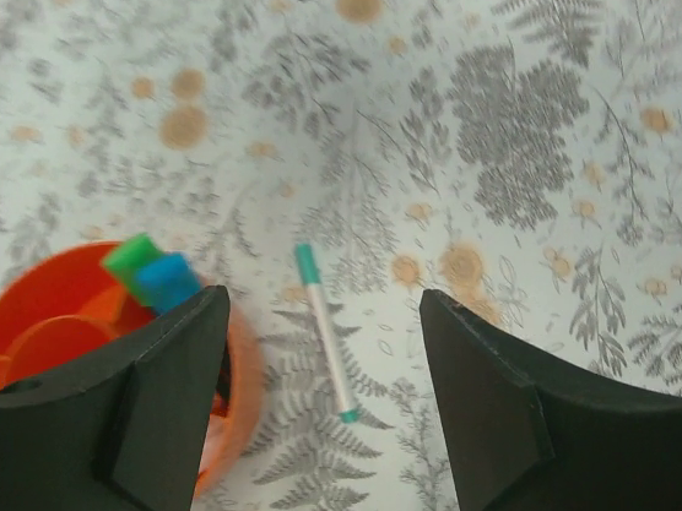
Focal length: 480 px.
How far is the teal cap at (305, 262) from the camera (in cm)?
34.0
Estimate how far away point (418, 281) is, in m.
0.336
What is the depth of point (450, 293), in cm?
33.2
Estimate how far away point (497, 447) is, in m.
0.085
